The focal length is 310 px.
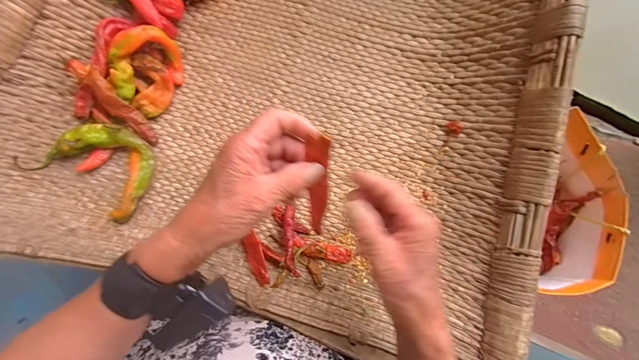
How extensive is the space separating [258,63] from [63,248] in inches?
12.02

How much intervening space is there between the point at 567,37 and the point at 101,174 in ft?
1.725

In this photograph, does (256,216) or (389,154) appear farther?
(389,154)

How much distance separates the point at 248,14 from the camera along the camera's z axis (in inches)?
16.57

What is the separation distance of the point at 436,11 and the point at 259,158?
0.352 metres

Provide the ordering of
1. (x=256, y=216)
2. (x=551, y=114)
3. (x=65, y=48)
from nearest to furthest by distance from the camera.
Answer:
(x=256, y=216) → (x=551, y=114) → (x=65, y=48)

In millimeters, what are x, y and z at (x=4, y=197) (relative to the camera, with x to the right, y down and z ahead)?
(-337, 18, 332)

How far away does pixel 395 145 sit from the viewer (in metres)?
0.392

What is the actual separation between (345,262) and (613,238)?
0.412 metres

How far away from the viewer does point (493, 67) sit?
37.1 centimetres

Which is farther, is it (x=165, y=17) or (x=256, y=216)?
(x=165, y=17)

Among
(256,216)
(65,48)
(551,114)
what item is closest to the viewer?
(256,216)

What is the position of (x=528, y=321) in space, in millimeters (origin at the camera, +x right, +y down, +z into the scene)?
(204, 137, 303)

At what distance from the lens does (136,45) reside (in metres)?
0.353

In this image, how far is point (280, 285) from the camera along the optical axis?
13.38 inches

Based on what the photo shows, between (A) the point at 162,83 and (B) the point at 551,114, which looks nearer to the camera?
(B) the point at 551,114

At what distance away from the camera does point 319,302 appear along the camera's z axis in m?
0.341

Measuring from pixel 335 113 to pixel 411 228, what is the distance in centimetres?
20.2

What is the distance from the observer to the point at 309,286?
13.64 inches

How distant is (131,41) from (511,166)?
0.438m

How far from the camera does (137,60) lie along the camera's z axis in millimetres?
367

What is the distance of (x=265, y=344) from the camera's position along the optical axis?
0.303m

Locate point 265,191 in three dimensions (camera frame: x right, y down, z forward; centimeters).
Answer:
(-4.0, 0.8, 22.8)
